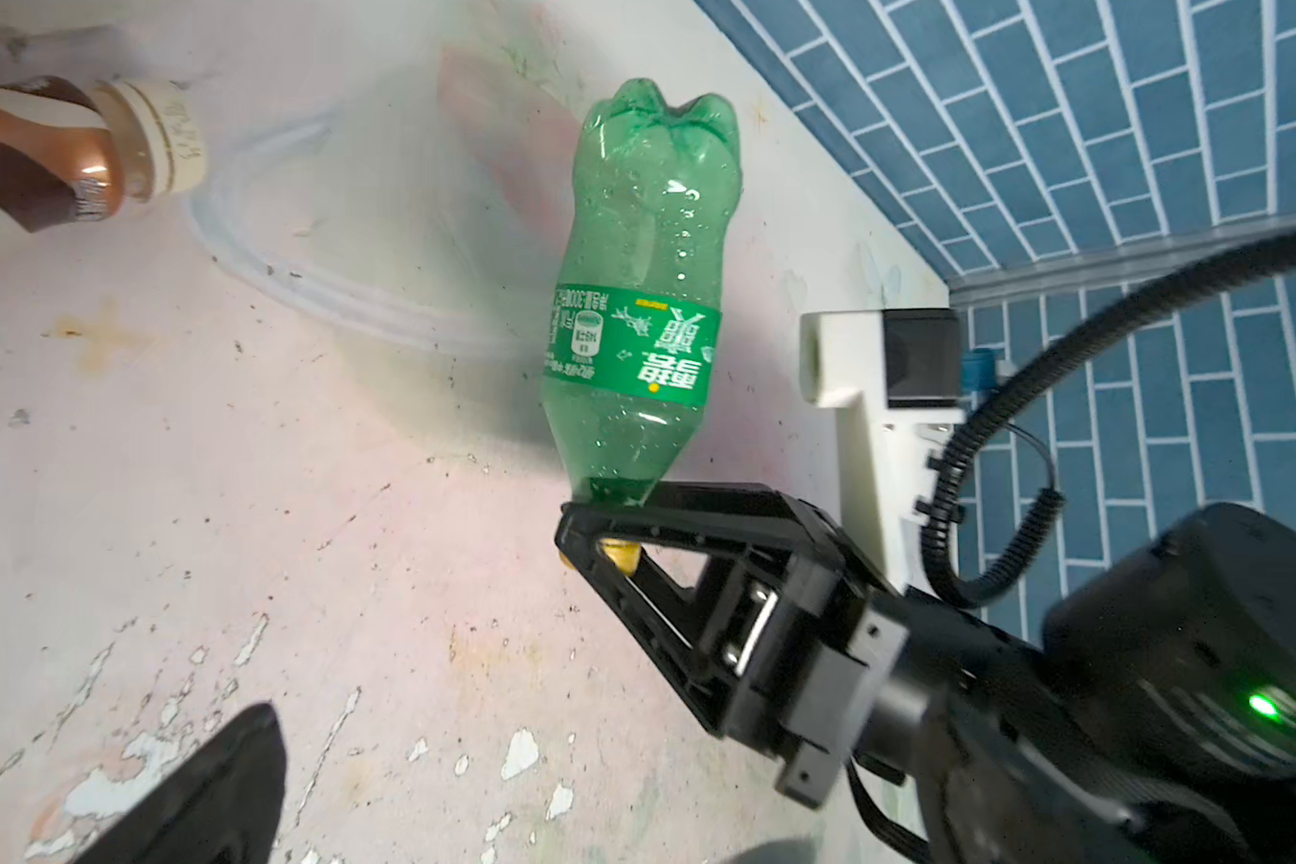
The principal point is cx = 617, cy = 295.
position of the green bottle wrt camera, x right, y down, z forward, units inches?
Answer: (0.5, -0.5, 8.1)
